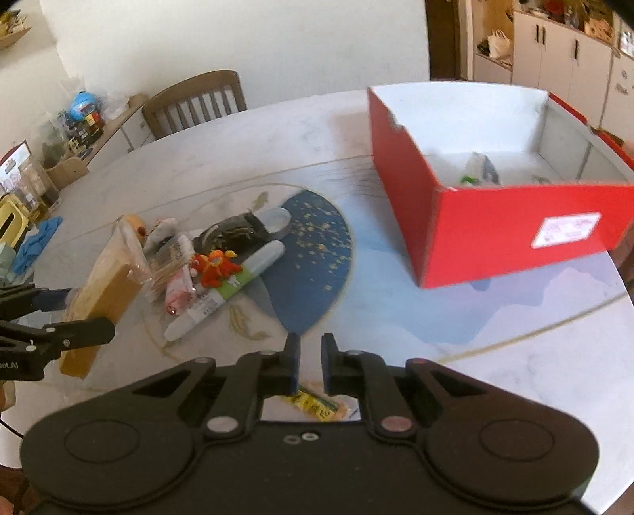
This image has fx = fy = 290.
Q1. What depth does the camera see the open red box at 495,234 at? Answer in centimetres. Roughly is fine. Answer 'none' if you can't see it.
A1. approx. 18 centimetres

Q2. Tell me how far into the scene the surface at 384,404 sits, measured from the camera. Answer in centimetres. Roughly is fine.
A2. approx. 6 centimetres

Q3. Given the yellow snack packet at 317,402 and the surface at 279,129, return the one farther from the camera. Answer 'none' if you can't see it.
A3. the surface at 279,129

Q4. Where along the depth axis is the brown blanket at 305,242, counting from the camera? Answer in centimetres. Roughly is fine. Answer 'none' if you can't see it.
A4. none

